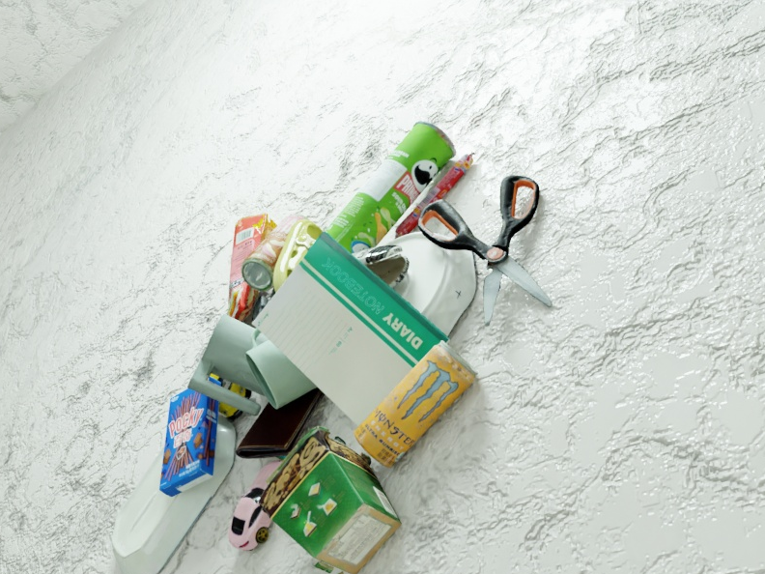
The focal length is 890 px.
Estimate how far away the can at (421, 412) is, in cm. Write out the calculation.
Endpoints: (459, 357), (367, 453)
Physical size ≈ 14.7 cm
Apparent size = √((459 − 367)² + (453 − 357)²) = 133 px
Distance = focal length × physical size / apparent size = 890 × 14.7 / 133 = 98.4 cm
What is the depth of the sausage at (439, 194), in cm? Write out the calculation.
Endpoints: (473, 154), (396, 236)
Physical size ≈ 15.1 cm
Apparent size = √((473 − 396)² + (236 − 154)²) = 112 px
Distance = focal length × physical size / apparent size = 890 × 15.1 / 112 = 120.0 cm
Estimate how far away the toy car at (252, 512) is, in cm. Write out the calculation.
Endpoints: (268, 462), (247, 551)
Physical size ≈ 11.3 cm
Apparent size = √((268 − 247)² + (551 − 462)²) = 91 px
Distance = focal length × physical size / apparent size = 890 × 11.3 / 91 = 110.5 cm
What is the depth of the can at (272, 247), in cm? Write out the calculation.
Endpoints: (294, 215), (259, 291)
Physical size ≈ 12.5 cm
Apparent size = √((294 − 259)² + (291 − 215)²) = 84 px
Distance = focal length × physical size / apparent size = 890 × 12.5 / 84 = 132.4 cm
